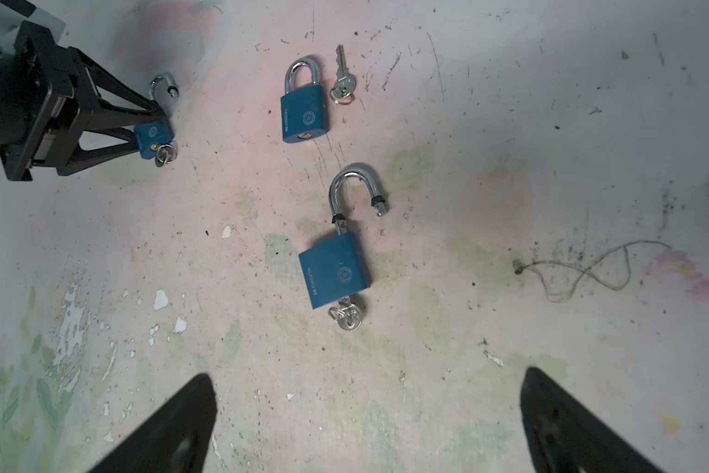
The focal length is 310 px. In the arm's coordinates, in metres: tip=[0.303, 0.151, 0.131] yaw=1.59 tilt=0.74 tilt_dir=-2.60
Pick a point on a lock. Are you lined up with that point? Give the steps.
Lock: at (304, 100)
Spot straight below the gripper: (437, 320)
Error right in the image ≈ -0.091 m
Error up in the image ≈ 0.152 m
Image right, in the arm's axes = (cos(yaw), sin(yaw)) = (cos(1.59), sin(1.59)) = (-0.019, 1.000)
Image up, in the arm's axes = (-sin(yaw), cos(yaw)) = (-1.000, -0.019)
Move = error right · image right + error up · image up = -0.091 · (-0.019, 1.000) + 0.152 · (-1.000, -0.019) = (-0.150, -0.094) m
Target = tip + move = (0.303, 0.151) + (-0.150, -0.094) = (0.153, 0.057) m
Distance to move = √((-0.150)² + (-0.094)²) = 0.177 m
Lined up (within 0.02 m)? 0.177 ≥ 0.02, so no
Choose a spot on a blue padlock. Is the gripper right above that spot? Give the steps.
Blue padlock: at (335, 278)
Spot straight below the gripper: (437, 320)
Error right in the image ≈ -0.065 m
Error up in the image ≈ 0.025 m
Image right, in the arm's axes = (cos(yaw), sin(yaw)) = (cos(1.59), sin(1.59)) = (-0.019, 1.000)
Image up, in the arm's axes = (-sin(yaw), cos(yaw)) = (-1.000, -0.019)
Move = error right · image right + error up · image up = -0.065 · (-0.019, 1.000) + 0.025 · (-1.000, -0.019) = (-0.024, -0.065) m
Target = tip + move = (0.303, 0.151) + (-0.024, -0.065) = (0.279, 0.086) m
Distance to move = √((-0.024)² + (-0.065)²) = 0.069 m
Lined up (within 0.02 m)? 0.069 ≥ 0.02, so no
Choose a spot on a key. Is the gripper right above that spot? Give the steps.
Key: at (341, 93)
Spot straight below the gripper: (437, 320)
Error right in the image ≈ -0.066 m
Error up in the image ≈ 0.158 m
Image right, in the arm's axes = (cos(yaw), sin(yaw)) = (cos(1.59), sin(1.59)) = (-0.019, 1.000)
Image up, in the arm's axes = (-sin(yaw), cos(yaw)) = (-1.000, -0.019)
Move = error right · image right + error up · image up = -0.066 · (-0.019, 1.000) + 0.158 · (-1.000, -0.019) = (-0.157, -0.069) m
Target = tip + move = (0.303, 0.151) + (-0.157, -0.069) = (0.146, 0.082) m
Distance to move = √((-0.157)² + (-0.069)²) = 0.171 m
Lined up (within 0.02 m)? 0.171 ≥ 0.02, so no
